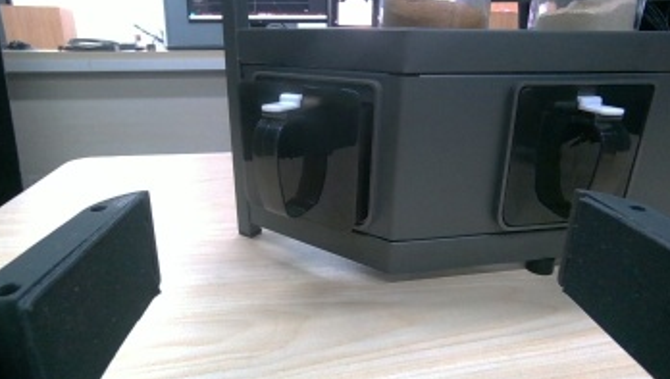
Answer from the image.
The real-world distance between the rack at x=447, y=139 and the spot at x=545, y=62 is approximately 2.2 inches.
The distance from the camera to the rack at x=447, y=139 is 7.3 inches.
Between the spot at x=31, y=101 and the spot at x=545, y=62, the one closer to the camera is the spot at x=545, y=62.
Along the camera's viewing axis, the spot at x=449, y=154 is 7.4 inches out.
